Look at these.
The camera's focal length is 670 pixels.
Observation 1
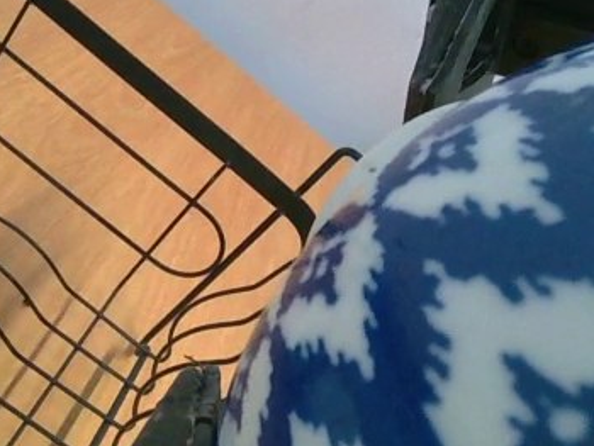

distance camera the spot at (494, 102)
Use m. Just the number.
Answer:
0.069
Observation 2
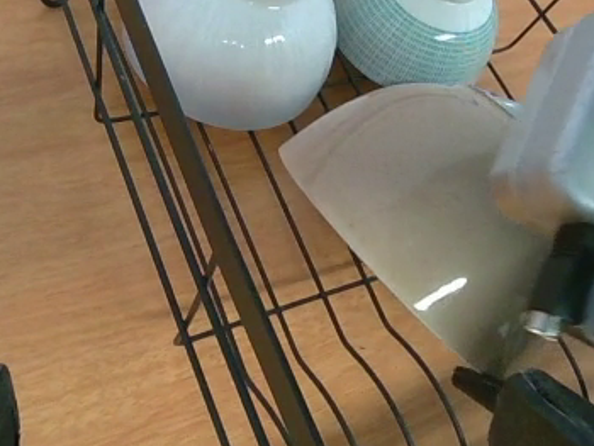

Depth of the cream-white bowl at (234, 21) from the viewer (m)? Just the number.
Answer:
0.306
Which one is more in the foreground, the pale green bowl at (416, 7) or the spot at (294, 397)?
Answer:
spot at (294, 397)
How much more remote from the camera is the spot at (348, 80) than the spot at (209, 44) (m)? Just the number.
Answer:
0.107
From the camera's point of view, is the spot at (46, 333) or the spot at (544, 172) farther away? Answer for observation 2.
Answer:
spot at (46, 333)
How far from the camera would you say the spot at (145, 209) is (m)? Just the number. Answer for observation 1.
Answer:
0.506
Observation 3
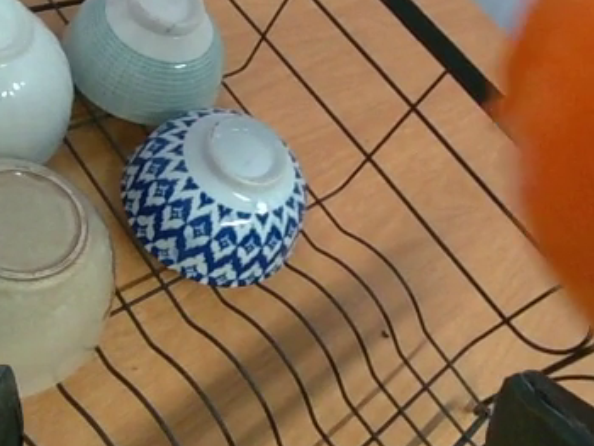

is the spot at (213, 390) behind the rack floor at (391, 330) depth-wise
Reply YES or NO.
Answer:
NO
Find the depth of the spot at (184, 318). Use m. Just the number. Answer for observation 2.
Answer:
0.318
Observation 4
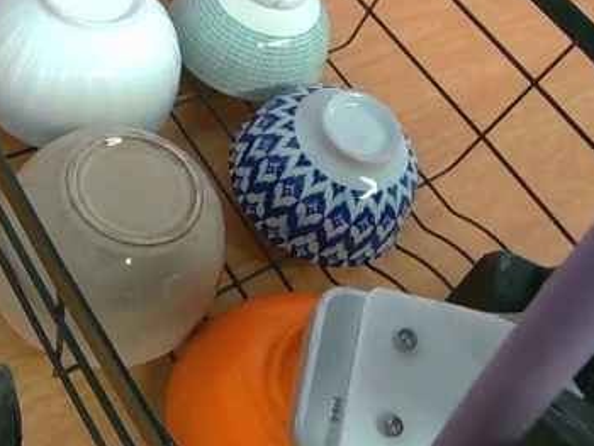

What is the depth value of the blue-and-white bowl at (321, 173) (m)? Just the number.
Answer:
0.350
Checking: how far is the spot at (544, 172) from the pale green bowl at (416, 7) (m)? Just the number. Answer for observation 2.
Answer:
0.230
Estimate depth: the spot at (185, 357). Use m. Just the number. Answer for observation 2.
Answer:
0.311
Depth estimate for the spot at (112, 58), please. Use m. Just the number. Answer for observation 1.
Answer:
0.330
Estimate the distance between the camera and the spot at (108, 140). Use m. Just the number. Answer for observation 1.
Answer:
0.525
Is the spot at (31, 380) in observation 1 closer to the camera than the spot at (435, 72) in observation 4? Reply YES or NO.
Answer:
YES
